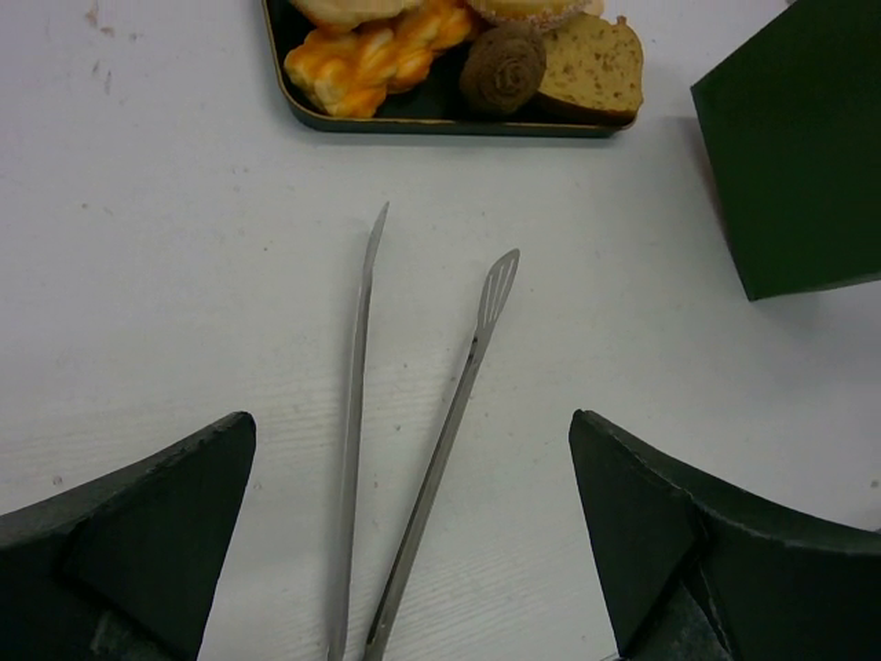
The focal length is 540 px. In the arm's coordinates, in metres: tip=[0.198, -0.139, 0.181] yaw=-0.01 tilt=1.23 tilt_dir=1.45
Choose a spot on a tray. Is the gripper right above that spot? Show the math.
Tray: pixel (441, 121)
Where the gripper would land: (332, 485)
Offset right in the image ≈ 0.055 m
Offset up in the image ≈ 0.259 m
Image right, in the arm's axes = (cos(yaw), sin(yaw)) = (cos(-0.01), sin(-0.01)) = (1.000, -0.010)
Image up, in the arm's axes = (-sin(yaw), cos(yaw)) = (0.010, 1.000)
Move = offset right × image right + offset up × image up = 0.055 × (1.000, -0.010) + 0.259 × (0.010, 1.000) = (0.058, 0.258) m
Goal = tip + move = (0.198, -0.139) + (0.058, 0.258) = (0.256, 0.119) m
Distance to move = √(0.058² + 0.258²) = 0.264 m
Lined up (within 0.02 m)? 0.264 ≥ 0.02, so no
